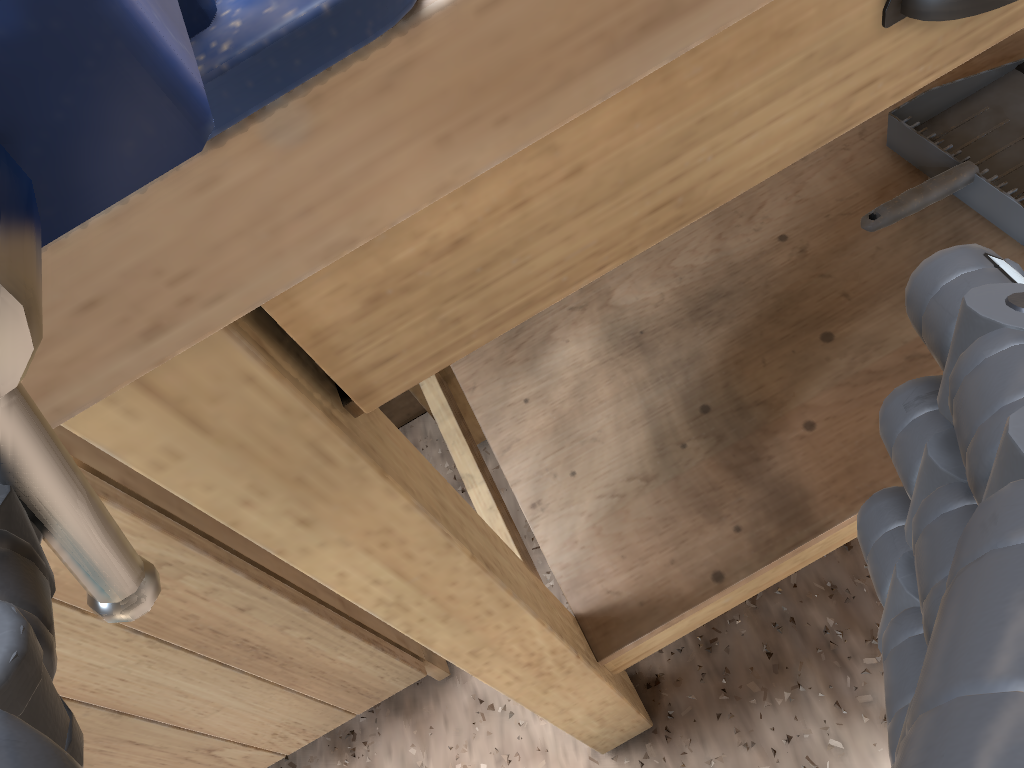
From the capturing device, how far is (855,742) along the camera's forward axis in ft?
2.710

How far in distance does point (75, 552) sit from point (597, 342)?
2.632 ft

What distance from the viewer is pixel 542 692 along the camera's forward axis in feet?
2.182

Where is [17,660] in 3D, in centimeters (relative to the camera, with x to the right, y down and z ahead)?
(-5.2, 2.9, 8.2)

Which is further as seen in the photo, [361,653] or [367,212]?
[361,653]

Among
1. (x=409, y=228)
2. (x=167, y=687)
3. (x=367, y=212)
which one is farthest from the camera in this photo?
(x=167, y=687)

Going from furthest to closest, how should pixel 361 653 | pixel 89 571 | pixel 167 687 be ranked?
pixel 361 653 > pixel 167 687 > pixel 89 571

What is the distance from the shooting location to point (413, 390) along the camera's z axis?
1.044 m

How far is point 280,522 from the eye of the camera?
359 millimetres

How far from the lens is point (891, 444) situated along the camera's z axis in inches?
5.01

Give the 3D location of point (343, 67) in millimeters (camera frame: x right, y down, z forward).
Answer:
(-38, -72, 177)

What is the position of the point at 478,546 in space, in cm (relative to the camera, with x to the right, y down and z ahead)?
(-2.1, 10.1, 48.4)

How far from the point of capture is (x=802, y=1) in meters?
0.282

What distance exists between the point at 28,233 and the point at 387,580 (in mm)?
363

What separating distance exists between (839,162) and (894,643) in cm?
92.7

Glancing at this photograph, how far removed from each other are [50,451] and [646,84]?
0.775 feet

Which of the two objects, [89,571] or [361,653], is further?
[361,653]

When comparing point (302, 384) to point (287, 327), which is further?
point (302, 384)

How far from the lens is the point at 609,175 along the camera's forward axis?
0.304 meters

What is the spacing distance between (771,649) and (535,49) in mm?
864

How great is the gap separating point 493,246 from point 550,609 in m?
0.400

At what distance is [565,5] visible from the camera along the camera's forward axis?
18.7 cm

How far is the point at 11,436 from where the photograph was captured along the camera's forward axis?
4.15 inches
